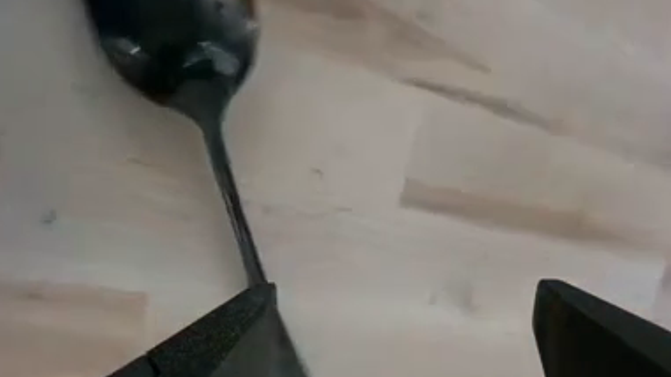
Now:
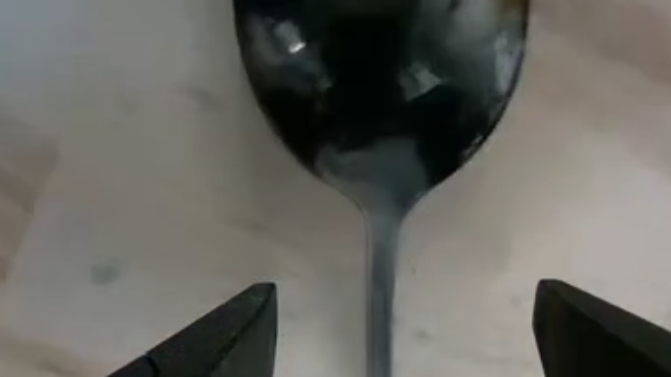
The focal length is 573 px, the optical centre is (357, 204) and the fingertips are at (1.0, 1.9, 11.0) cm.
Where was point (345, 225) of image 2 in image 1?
[191, 146]
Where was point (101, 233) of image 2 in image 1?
[38, 190]
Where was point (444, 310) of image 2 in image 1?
[275, 187]
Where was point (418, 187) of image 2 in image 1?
[222, 98]
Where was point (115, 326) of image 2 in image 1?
[66, 254]
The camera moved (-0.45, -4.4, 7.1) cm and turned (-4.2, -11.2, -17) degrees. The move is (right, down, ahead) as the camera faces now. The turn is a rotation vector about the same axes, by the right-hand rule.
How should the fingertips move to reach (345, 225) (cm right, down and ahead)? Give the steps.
Same point in image 1: (191, 146)
Lens distortion: small
With the camera's turn undone = (191, 146) rotated by (4.2, 11.2, 17) degrees = (334, 77)
Disparity in y = 77 - 225 = -148 px
Pixels from centre = 77 - 204 = -127 px
Depth = (focal length * move down - pixels from centre * move ahead) / disparity = (573 * (-4.4) - (-127) * 7.1) / (-148) = (-2521.2 - (-901.7)) / (-148) = -1619.5 / (-148) = 10.9 cm
Right of the camera = (x - centre x) * depth / focal length = (345 - 357) * 10.9 / 573 = -0.2 cm
Down from the camera = (y - centre y) * depth / focal length = (225 - 204) * 10.9 / 573 = 0.4 cm
Offset = (right, down, depth) - fingertips = (-0.2, 0.4, 10.9) - (1.0, 1.9, 11.0) = (-1.2, -1.5, -0.1) cm
Is that point where the fingertips would close? maybe
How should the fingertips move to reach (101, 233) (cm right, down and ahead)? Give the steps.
Same point in image 1: (38, 190)
Lens distortion: small
With the camera's turn undone = (38, 190) rotated by (4.2, 11.2, 17) degrees = (190, 81)
Disparity in y = 81 - 233 = -152 px
Pixels from centre = 81 - 204 = -123 px
Depth = (focal length * move down - pixels from centre * move ahead) / disparity = (573 * (-4.4) - (-123) * 7.1) / (-152) = (-2521.2 - (-873.3)) / (-152) = -1647.9 / (-152) = 10.8 cm
Right of the camera = (x - centre x) * depth / focal length = (101 - 357) * 10.8 / 573 = -4.8 cm
Down from the camera = (y - centre y) * depth / focal length = (233 - 204) * 10.8 / 573 = 0.5 cm
Offset = (right, down, depth) - fingertips = (-4.8, 0.5, 10.8) - (1.0, 1.9, 11.0) = (-5.8, -1.4, -0.2) cm
Is that point where the fingertips would close? no
